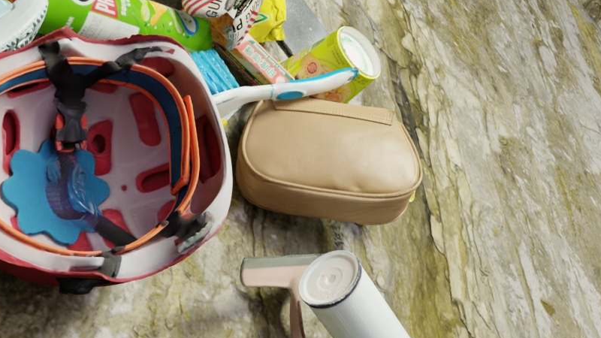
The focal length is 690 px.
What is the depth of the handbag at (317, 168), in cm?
79.6
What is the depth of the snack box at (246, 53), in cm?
85.4
